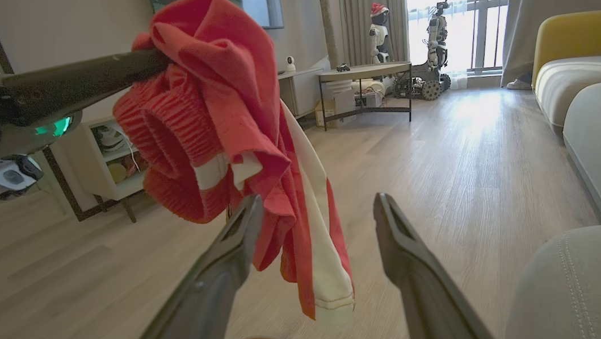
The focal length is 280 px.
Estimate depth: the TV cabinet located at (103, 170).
1.35 m or so.
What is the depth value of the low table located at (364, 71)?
Looks like 2.11 m.
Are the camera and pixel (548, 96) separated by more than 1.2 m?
yes
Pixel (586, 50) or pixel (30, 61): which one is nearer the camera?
The nearer one is pixel (30, 61).
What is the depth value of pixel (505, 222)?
About 0.91 m.
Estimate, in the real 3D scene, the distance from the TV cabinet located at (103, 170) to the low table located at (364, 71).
About 1.77 m.
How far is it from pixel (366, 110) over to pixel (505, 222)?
Around 1.65 m, point to point.
